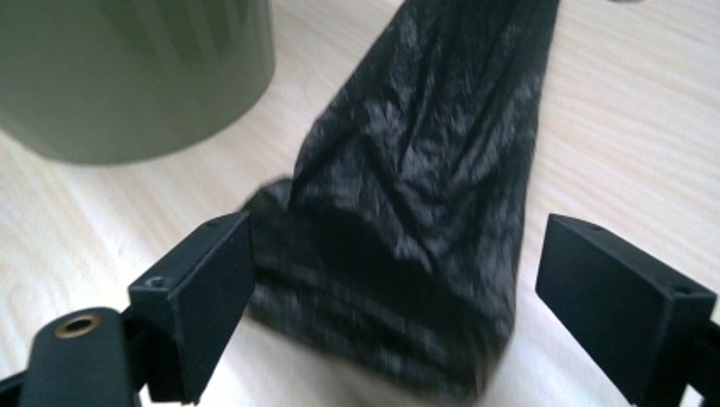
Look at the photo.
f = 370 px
<question>Please report the distance between the lens and point [303, 334]. (in inches) No need to be exact. Tell me briefly.</question>
<answer>Point [303, 334] appears at a camera distance of 5 in.</answer>
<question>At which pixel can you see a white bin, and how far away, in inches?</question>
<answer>I don't see a white bin.</answer>
<question>Do you have the bin in sight? Yes or no?</question>
<answer>yes</answer>
<question>Could you estimate how far point [601, 158] is from the camera in inches? No need to be exact. Tell me briefly.</question>
<answer>Measured from the camera, point [601, 158] is 8 in away.</answer>
